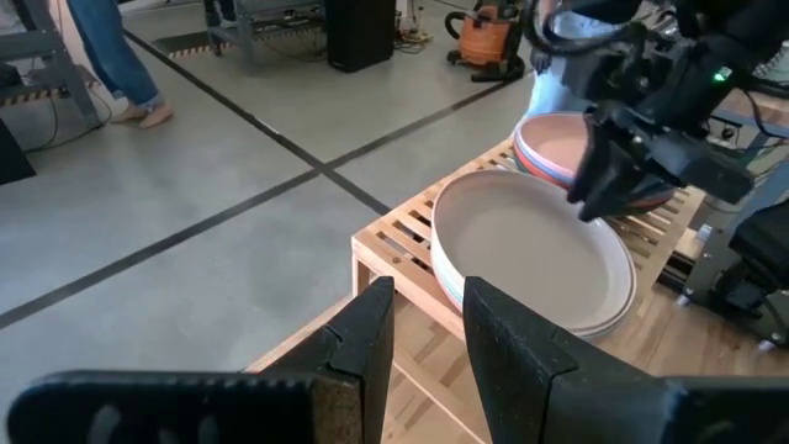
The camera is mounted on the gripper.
lateral correction for the beige-grey plate at (530, 248):
Right
